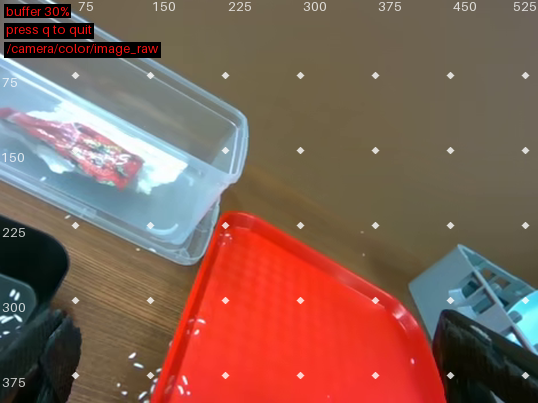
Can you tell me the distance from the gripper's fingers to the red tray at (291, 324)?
~29.3 centimeters
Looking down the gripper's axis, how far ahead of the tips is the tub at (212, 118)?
~38.5 centimeters
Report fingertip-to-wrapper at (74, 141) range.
~28.2 centimeters
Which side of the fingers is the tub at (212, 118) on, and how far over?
left 5.5 centimeters
